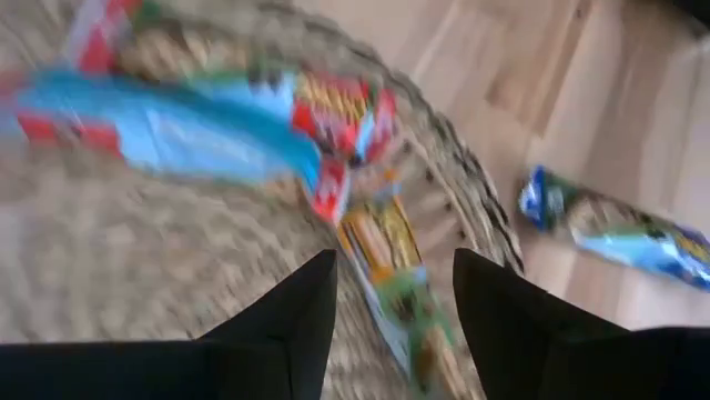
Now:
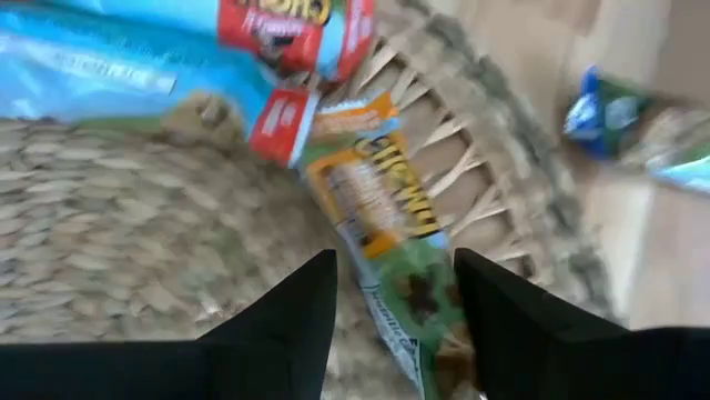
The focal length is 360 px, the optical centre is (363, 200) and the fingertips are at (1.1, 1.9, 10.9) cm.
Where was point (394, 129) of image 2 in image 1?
[396, 193]
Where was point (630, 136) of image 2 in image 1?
[561, 215]
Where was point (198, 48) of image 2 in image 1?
[278, 134]
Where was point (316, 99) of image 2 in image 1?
[350, 173]
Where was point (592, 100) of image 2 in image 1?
[538, 187]
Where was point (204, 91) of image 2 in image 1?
[283, 165]
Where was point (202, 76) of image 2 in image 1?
[281, 154]
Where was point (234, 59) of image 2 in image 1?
[302, 143]
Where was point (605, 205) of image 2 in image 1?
[542, 262]
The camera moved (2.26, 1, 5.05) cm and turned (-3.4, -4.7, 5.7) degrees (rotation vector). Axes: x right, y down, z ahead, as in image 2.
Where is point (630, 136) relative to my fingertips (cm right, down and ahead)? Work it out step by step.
Same point in image 1: (561, 215)
Lens distortion: small
Without the rotation = (561, 215) rotated by (3.4, 4.7, -5.7) degrees = (601, 172)
Parallax in y = 172 − 136 = 36 px
Pixels from centre = 172 − 200 = -28 px
Depth = (focal length × move down − pixels from centre × move ahead) / parallax = (360 × 1 − (-28) × 5.05) / 36 = (360 − (-141.4)) / 36 = 501.4 / 36 = 13.9 cm
Right of the camera ≈ 10.5 cm
Down from the camera ≈ -2.5 cm
Offset = (right, down, depth) − fingertips = (10.5, -2.5, 13.9) − (1.1, 1.9, 10.9) = (9.4, -4.4, 3.0) cm
Between the fingers? no
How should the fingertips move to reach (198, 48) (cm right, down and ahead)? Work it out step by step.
Same point in image 1: (278, 134)
Lens distortion: small
Without the rotation = (278, 134) rotated by (3.4, 4.7, -5.7) degrees = (301, 120)
Parallax in x = 301 − 198 = 103 px
Pixels from centre = 301 − 363 = -62 px
Depth = (focal length × move right − pixels from centre × move ahead) / parallax = (360 × 2.26 − (-62) × 5.05) / 103 = (813.6 − (-313.1)) / 103 = 1126.7 / 103 = 10.9 cm
Right of the camera = (x − centre x) × depth / focal length = (198 − 363) × 10.9 / 360 = -5.0 cm
Down from the camera = (y − centre y) × depth / focal length = (48 − 200) × 10.9 / 360 = -4.6 cm
Offset = (right, down, depth) − fingertips = (-5.0, -4.6, 10.9) − (1.1, 1.9, 10.9) = (-6.1, -6.5, 0.0) cm
Between the fingers? no
